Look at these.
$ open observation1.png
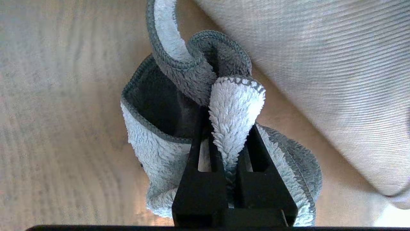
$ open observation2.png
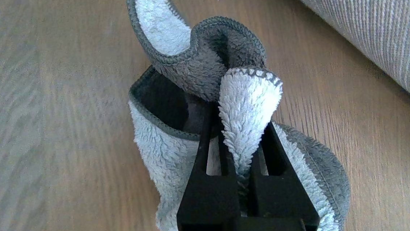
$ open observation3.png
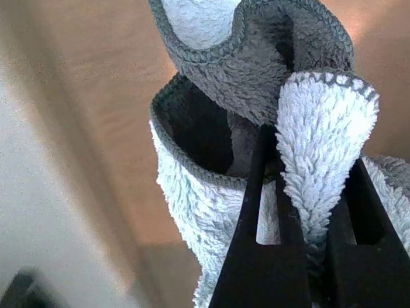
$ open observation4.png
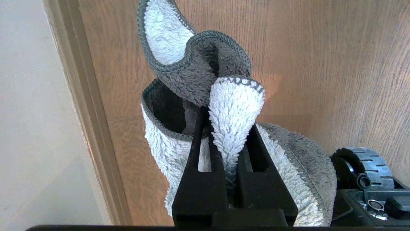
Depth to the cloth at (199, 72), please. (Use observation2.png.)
About 5.0 inches
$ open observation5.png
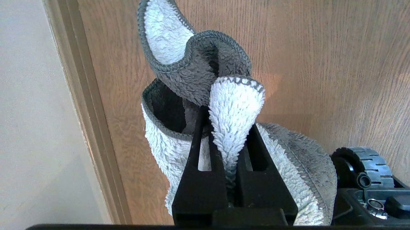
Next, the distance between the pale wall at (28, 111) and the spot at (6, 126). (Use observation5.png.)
About 1.6 inches
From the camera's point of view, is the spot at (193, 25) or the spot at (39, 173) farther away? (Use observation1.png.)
The spot at (193, 25)
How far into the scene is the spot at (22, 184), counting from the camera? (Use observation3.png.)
About 18.5 inches
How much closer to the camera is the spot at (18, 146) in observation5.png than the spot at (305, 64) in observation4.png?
5.1 inches
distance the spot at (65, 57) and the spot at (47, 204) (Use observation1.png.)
About 5.0 inches
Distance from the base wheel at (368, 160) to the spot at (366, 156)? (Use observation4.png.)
About 0.4 inches
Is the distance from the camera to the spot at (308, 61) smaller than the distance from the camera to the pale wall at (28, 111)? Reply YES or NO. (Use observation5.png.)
NO
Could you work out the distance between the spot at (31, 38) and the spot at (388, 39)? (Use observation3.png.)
About 15.7 inches
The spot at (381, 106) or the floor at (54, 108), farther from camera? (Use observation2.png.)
The spot at (381, 106)
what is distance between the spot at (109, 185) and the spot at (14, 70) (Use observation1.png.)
About 4.8 inches
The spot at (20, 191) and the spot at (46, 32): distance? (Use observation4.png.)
About 10.3 inches
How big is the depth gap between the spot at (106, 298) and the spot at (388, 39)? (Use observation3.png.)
About 10.3 inches
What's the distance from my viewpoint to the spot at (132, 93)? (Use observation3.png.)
About 20.1 inches
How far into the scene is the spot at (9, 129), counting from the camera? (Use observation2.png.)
About 6.1 inches
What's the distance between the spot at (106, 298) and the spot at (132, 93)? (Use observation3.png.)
About 14.3 inches
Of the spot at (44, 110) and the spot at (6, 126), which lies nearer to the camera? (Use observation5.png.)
The spot at (6, 126)
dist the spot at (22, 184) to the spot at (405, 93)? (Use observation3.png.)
About 18.7 inches
